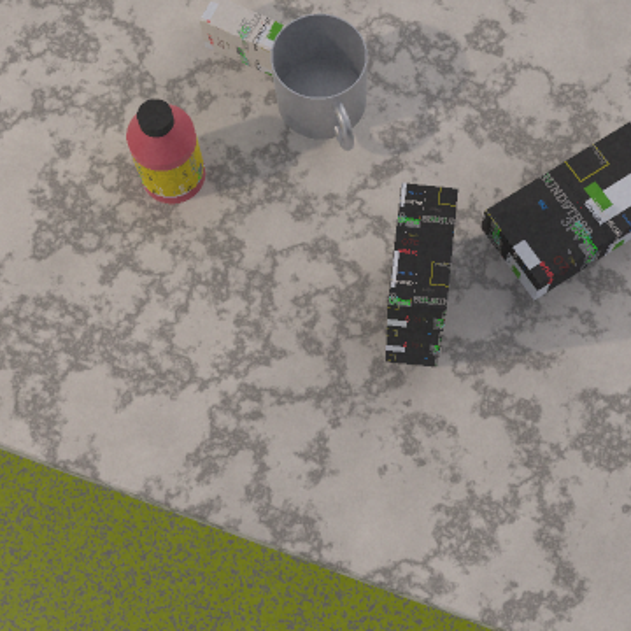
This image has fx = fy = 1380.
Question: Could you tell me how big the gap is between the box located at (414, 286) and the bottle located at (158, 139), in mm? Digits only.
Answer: 192

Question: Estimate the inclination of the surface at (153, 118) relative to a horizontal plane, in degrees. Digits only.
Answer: 1

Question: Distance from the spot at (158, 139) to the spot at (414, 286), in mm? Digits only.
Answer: 268

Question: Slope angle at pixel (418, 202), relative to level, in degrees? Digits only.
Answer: 0

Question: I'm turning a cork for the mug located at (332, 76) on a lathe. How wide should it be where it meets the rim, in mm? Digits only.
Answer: 83

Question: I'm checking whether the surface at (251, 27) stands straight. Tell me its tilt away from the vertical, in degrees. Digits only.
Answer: 90

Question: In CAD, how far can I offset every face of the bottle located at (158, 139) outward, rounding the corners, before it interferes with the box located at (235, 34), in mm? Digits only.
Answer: 101

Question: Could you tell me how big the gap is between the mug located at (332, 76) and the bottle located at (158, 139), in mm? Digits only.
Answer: 85

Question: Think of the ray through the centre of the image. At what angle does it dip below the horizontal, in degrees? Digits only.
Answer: 71

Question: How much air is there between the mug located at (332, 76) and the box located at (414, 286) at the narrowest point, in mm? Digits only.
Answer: 95

